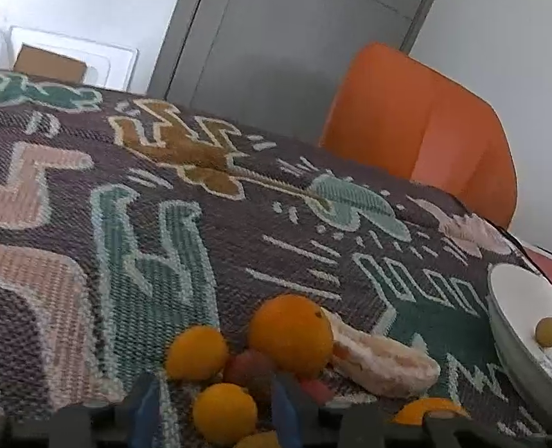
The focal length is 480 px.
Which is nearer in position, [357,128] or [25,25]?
[357,128]

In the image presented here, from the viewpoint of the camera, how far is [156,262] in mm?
244

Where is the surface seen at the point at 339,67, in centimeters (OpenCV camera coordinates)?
(25.2, -60.0, 175.7)

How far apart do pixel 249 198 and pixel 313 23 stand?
1.474 m

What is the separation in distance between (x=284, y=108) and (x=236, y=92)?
199 mm

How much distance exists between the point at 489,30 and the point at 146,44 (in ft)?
3.797

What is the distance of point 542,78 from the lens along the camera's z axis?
1163mm

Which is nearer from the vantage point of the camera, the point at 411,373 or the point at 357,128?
the point at 411,373

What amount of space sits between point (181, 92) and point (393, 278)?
146.6 centimetres

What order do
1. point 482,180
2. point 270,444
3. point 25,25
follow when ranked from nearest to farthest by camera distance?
1. point 270,444
2. point 482,180
3. point 25,25

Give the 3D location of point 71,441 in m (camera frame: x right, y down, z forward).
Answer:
(-0.037, 0.040, 0.075)

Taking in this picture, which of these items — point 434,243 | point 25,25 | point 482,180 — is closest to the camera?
point 434,243

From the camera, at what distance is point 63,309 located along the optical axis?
189 millimetres

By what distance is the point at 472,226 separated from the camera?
558mm

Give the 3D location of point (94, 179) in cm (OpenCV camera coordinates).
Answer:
(-11.8, -3.1, 29.6)

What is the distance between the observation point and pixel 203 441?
16.6 centimetres

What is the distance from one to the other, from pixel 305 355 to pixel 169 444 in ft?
0.236

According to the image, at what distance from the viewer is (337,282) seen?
311 millimetres

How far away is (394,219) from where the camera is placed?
0.458 meters

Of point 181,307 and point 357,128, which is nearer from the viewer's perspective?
point 181,307

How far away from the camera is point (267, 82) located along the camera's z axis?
171.8 centimetres

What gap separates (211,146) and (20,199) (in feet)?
0.660

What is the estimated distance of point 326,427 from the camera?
0.098 meters
